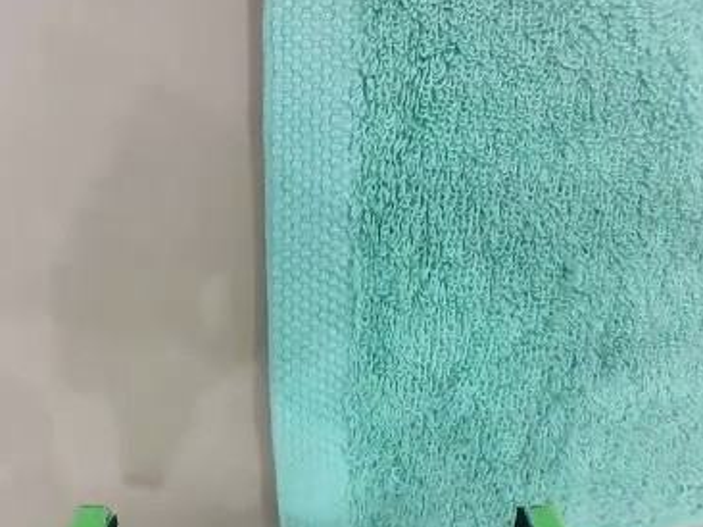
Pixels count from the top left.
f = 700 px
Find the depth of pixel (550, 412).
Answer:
~16cm
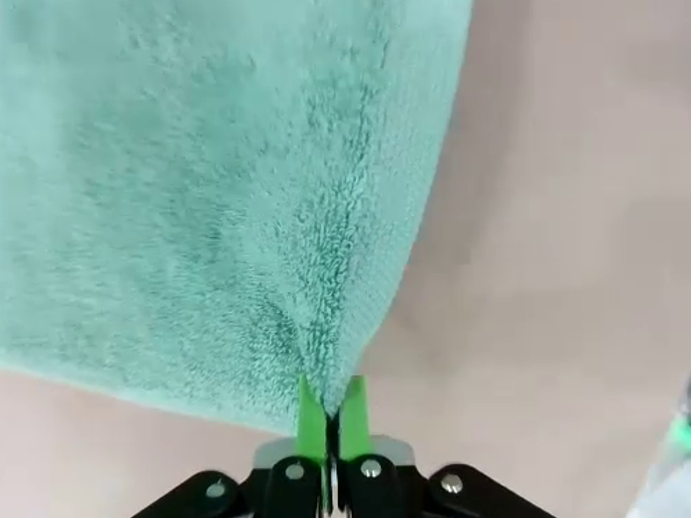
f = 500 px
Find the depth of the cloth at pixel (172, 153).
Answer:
~16cm
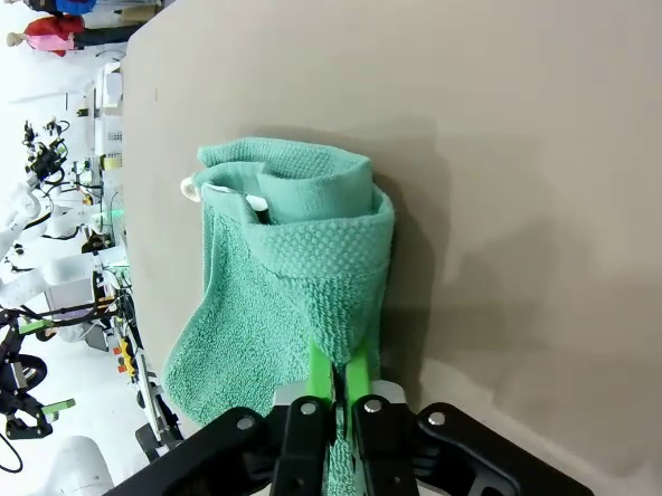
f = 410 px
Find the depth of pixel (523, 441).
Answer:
~12cm
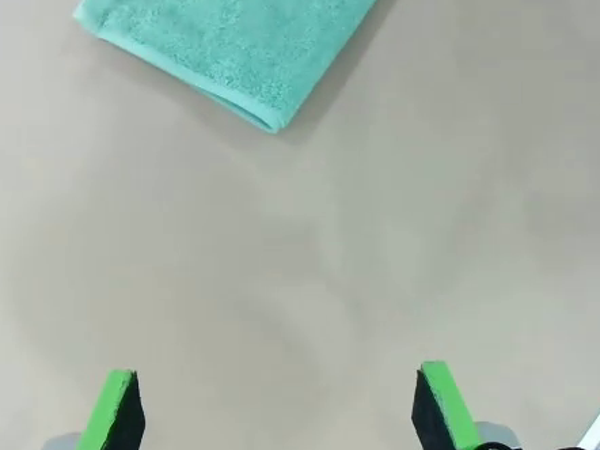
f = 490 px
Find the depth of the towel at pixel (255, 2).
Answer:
~30cm
